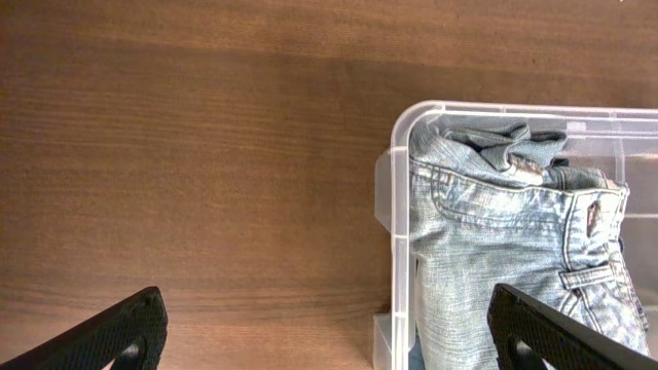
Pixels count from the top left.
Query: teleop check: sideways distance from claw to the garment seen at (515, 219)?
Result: 14.9 centimetres right.
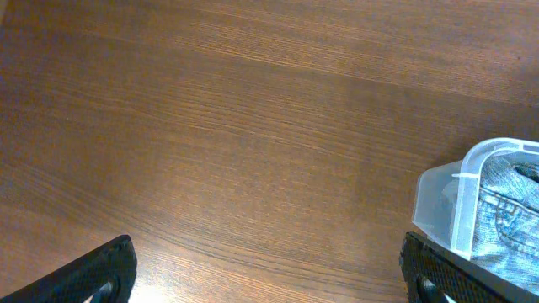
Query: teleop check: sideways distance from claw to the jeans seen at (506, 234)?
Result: 18.6 centimetres right.
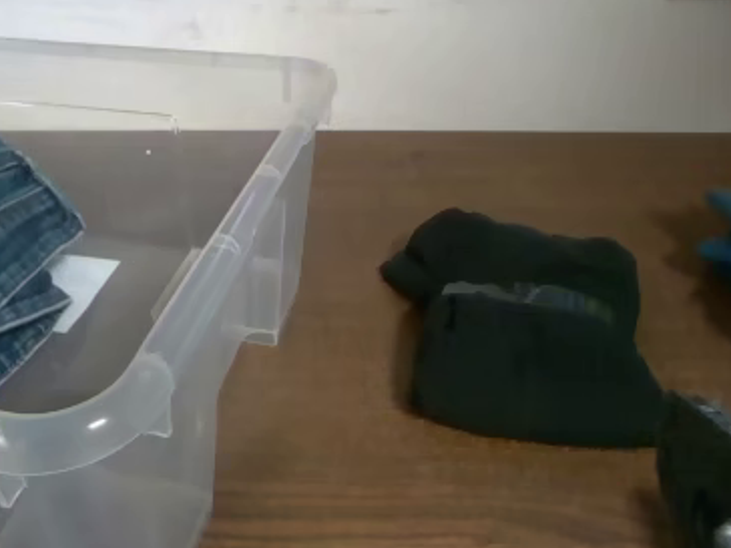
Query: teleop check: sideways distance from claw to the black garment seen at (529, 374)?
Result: 11.2 centimetres right.
